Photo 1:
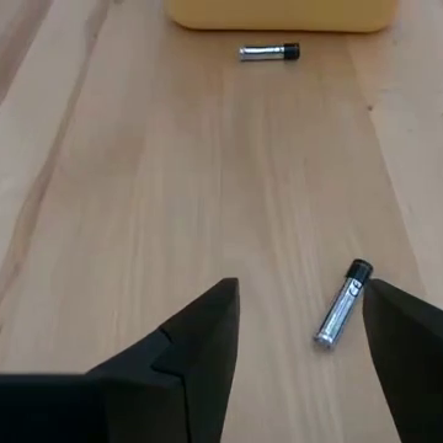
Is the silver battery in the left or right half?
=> Right.
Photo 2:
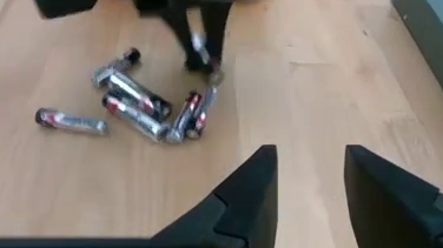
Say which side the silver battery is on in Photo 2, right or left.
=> Left.
